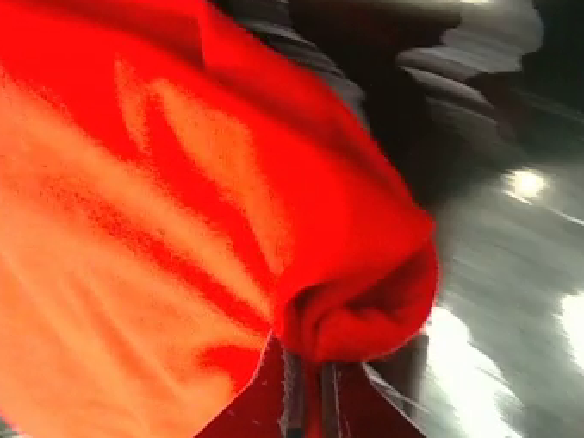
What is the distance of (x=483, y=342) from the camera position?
0.557ft

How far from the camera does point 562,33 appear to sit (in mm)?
112

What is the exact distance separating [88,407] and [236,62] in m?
0.178

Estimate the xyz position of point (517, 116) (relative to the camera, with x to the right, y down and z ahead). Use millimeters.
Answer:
(42, -19, 125)

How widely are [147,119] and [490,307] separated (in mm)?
92

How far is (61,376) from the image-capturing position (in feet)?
0.857

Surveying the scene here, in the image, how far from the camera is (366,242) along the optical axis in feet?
0.444

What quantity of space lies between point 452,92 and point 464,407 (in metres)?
0.102

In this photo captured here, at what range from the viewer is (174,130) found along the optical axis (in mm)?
152

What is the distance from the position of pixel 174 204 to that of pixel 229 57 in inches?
1.65

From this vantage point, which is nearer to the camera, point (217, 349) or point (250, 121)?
point (250, 121)

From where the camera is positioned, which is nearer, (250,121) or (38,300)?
(250,121)

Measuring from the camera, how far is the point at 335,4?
12.8 cm

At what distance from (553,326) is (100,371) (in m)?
0.156

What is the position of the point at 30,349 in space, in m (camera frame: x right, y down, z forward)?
(-0.101, 0.050, 0.261)

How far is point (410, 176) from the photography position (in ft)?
0.480

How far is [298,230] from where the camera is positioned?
13.8cm

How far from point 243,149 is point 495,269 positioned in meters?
0.063

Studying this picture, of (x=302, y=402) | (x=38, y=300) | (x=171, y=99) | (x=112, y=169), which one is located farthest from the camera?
(x=38, y=300)

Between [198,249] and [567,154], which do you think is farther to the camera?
[198,249]

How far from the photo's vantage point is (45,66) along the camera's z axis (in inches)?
6.38

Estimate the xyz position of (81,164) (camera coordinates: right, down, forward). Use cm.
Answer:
(-5.3, -1.4, 17.4)

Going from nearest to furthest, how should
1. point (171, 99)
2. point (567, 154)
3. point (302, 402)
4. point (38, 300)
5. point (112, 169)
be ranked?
1. point (302, 402)
2. point (567, 154)
3. point (171, 99)
4. point (112, 169)
5. point (38, 300)
